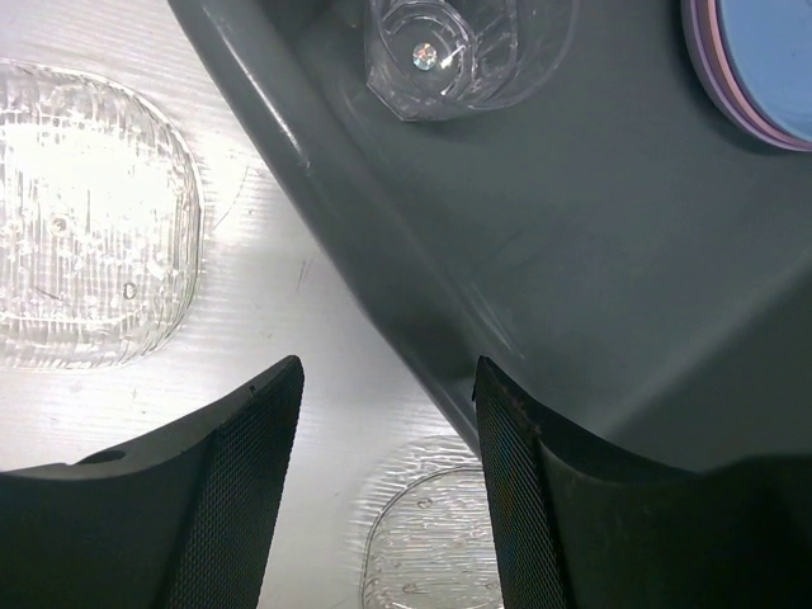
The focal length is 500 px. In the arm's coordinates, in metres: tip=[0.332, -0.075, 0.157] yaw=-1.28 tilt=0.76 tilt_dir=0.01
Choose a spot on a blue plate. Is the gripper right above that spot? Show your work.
Blue plate: pixel (768, 32)
Going straight down, the gripper lands at: (332, 297)
Gap right in the image ≈ 0.238 m
Gap up in the image ≈ 0.150 m
Image right, in the arm's axes = (cos(yaw), sin(yaw)) = (cos(-1.28), sin(-1.28)) = (0.287, -0.958)
Image up, in the arm's axes = (-sin(yaw), cos(yaw)) = (0.958, 0.287)
Move = gap right × image right + gap up × image up = 0.238 × (0.287, -0.958) + 0.150 × (0.958, 0.287) = (0.212, -0.185) m
Target = tip + move = (0.332, -0.075) + (0.212, -0.185) = (0.544, -0.260) m
Length of the move = √(0.212² + (-0.185)²) = 0.281 m
Lined up (within 0.02 m)? 0.281 ≥ 0.02, so no
